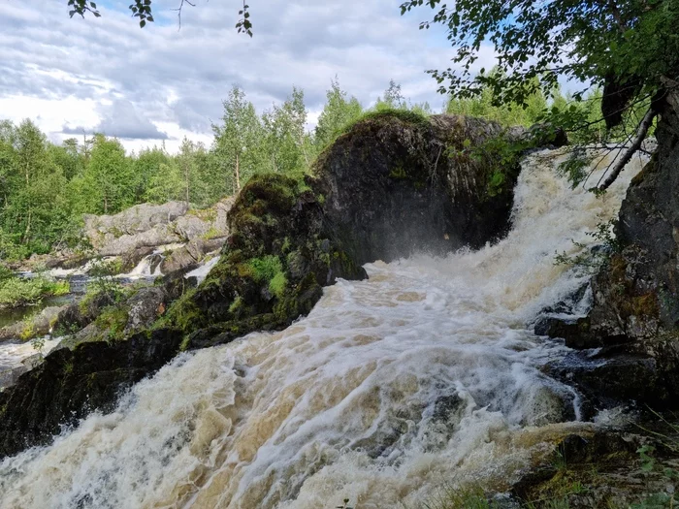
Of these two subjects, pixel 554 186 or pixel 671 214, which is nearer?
pixel 671 214

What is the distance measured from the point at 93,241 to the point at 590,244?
42.4 meters

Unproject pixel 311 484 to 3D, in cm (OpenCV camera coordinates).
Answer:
(-33, 274, 488)

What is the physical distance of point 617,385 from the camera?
5770 millimetres

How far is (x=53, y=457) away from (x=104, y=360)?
2380 mm

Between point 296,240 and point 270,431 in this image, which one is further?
point 296,240

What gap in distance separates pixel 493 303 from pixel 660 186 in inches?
196

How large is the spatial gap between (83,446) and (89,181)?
184 feet

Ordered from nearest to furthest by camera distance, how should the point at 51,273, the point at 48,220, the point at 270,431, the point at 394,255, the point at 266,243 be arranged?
the point at 270,431, the point at 266,243, the point at 394,255, the point at 51,273, the point at 48,220

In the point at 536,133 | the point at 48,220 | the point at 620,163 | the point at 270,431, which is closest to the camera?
the point at 536,133

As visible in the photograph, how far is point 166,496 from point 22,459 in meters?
3.67

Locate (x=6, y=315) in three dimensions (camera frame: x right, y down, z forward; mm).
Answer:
(-17091, 3135, 20969)

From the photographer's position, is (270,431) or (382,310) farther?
(382,310)

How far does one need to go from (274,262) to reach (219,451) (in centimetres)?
690

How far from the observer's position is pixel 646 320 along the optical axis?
252 inches

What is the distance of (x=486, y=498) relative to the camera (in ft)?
11.3

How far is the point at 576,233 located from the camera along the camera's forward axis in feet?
38.1

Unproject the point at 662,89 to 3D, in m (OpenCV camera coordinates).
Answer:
(3.87, -1.98, 4.91)

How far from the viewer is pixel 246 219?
1316 cm

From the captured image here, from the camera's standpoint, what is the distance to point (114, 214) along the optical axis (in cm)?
4650

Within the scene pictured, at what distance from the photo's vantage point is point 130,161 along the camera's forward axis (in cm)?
6100

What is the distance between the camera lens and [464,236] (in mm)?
16734

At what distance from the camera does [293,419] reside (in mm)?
6227
